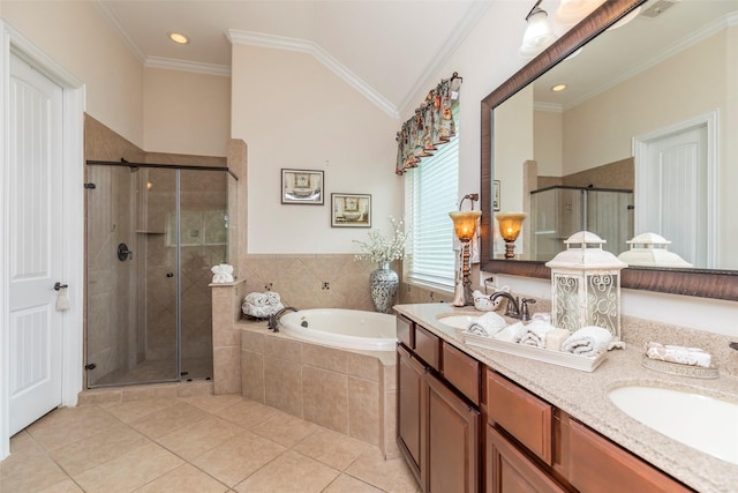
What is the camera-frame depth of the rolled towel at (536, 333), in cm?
102.4
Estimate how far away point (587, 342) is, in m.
0.926
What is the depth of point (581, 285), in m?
1.149
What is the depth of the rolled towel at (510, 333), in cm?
108.4
